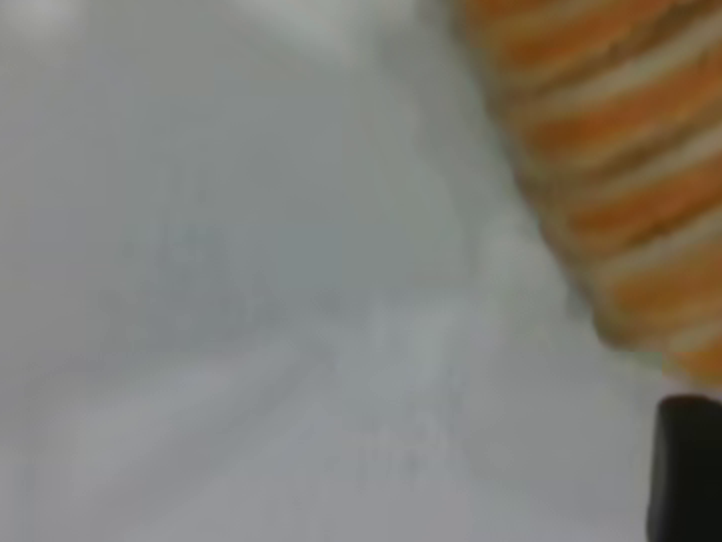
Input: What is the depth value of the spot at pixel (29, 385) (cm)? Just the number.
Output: 21.5
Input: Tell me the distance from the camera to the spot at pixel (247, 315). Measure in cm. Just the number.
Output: 22.2
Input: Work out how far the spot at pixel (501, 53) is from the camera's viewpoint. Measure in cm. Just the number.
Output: 19.2
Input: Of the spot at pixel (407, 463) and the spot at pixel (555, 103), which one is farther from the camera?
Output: spot at pixel (407, 463)
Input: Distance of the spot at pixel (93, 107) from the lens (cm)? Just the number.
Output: 20.8
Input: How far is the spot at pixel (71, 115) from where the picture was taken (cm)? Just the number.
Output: 20.8
